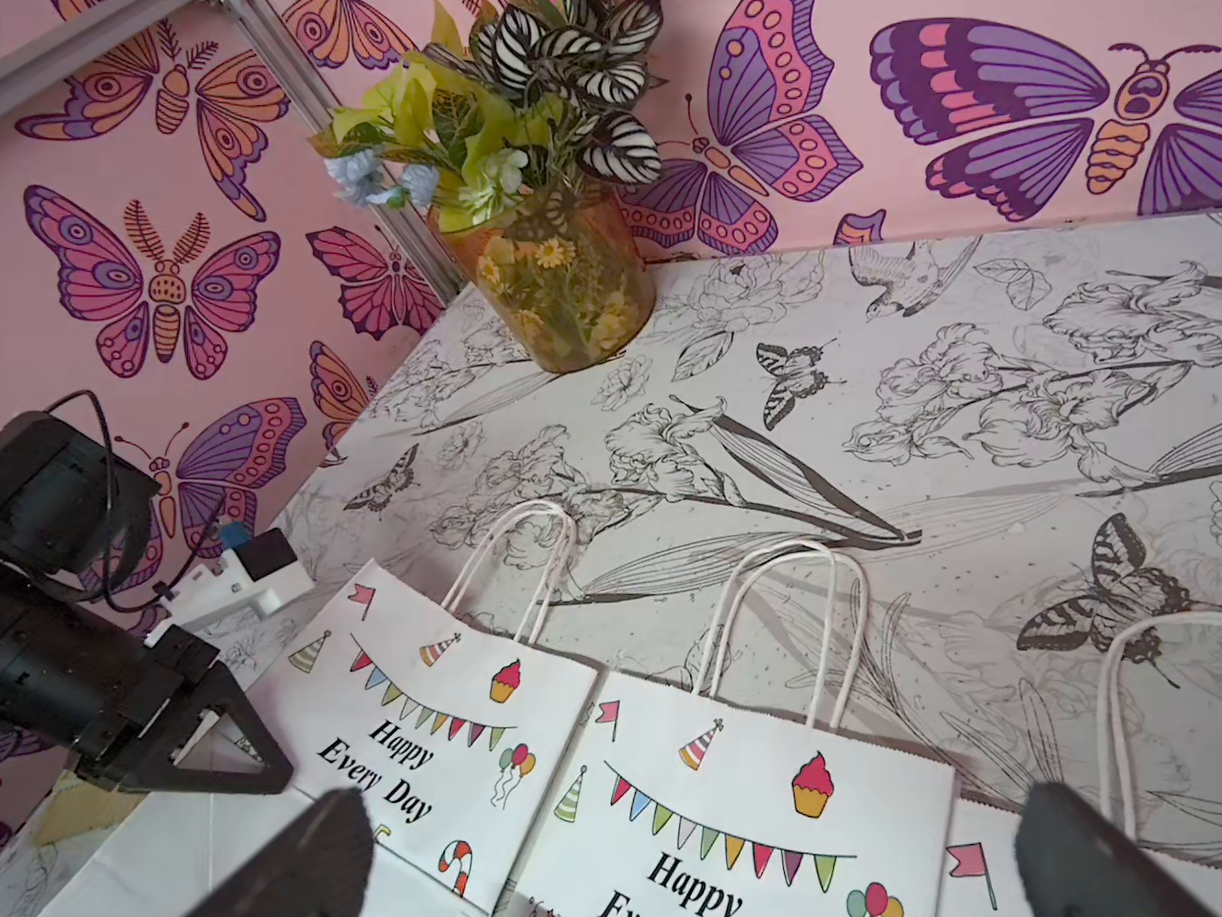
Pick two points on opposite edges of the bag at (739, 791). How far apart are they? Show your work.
Actual size ≈ 20.2 cm
Opposite edges: (587, 724), (938, 880)
Apparent size = √((938 − 587)² + (880 − 724)²) = 384 px
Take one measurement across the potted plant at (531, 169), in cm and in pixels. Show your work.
Actual size ≈ 25.0 cm
Opposite edges: (455, 259), (661, 17)
Apparent size = √((661 − 455)² + (259 − 17)²) = 318 px
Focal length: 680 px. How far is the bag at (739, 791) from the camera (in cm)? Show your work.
Distance from the camera = focal length × actual size ÷ apparent size = 680 × 20.2 ÷ 384 = 35.8 cm
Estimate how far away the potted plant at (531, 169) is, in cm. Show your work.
Distance from the camera = focal length × actual size ÷ apparent size = 680 × 25.0 ÷ 318 = 53.5 cm
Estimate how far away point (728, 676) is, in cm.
39.4
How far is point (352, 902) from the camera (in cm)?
9.3
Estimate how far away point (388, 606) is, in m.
0.523
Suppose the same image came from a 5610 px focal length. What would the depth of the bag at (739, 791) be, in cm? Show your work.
Distance from the camera = focal length × actual size ÷ apparent size = 5610 × 20.2 ÷ 384 = 295.1 cm
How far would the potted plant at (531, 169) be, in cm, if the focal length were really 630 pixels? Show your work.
Distance from the camera = focal length × actual size ÷ apparent size = 630 × 25.0 ÷ 318 = 49.5 cm
